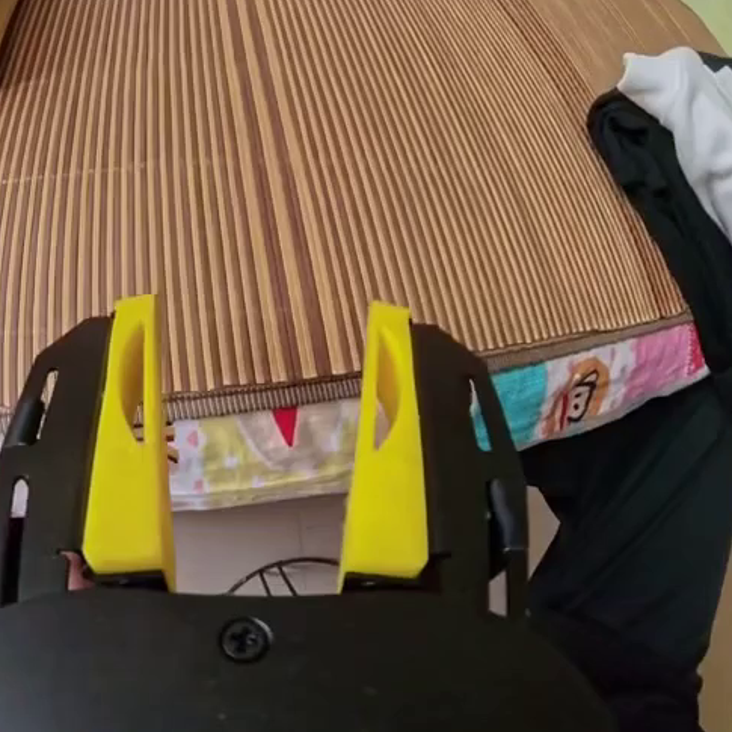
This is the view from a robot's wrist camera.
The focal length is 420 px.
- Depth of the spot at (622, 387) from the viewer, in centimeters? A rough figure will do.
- ~29 cm
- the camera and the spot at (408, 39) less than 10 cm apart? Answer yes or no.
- no
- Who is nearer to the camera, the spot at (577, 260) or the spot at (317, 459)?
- the spot at (317, 459)
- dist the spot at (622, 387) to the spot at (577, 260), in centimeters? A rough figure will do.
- ~10 cm
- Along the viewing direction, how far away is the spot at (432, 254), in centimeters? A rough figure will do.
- ~24 cm
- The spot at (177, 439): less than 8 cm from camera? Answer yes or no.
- no
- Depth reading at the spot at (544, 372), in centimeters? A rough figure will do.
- ~26 cm
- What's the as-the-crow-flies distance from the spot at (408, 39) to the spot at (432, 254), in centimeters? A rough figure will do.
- ~20 cm
